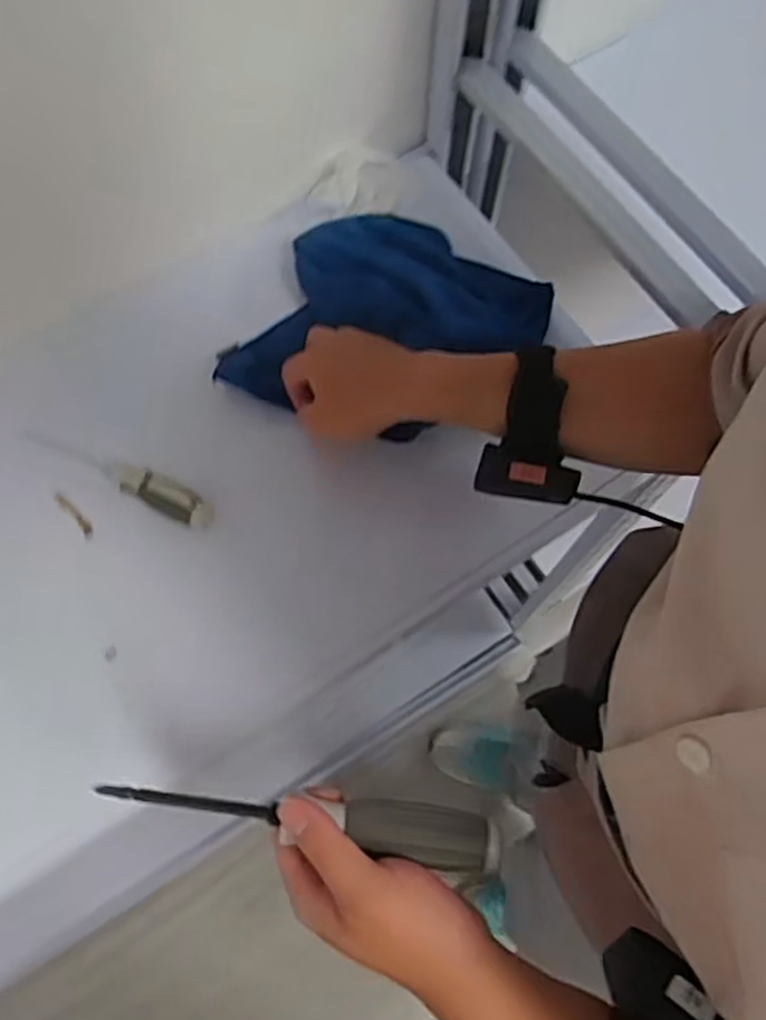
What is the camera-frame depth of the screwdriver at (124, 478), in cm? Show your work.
Edge pixels: (29, 433), (210, 525)
True span parallel to the image plane ≈ 16.8 cm
Span in the image = √((210 - 29)² + (525 - 433)²) = 203 px
Focal length ≈ 780 px
Distance = focal length · true span / span in the image = 780 · 16.8 / 203 = 64.6 cm
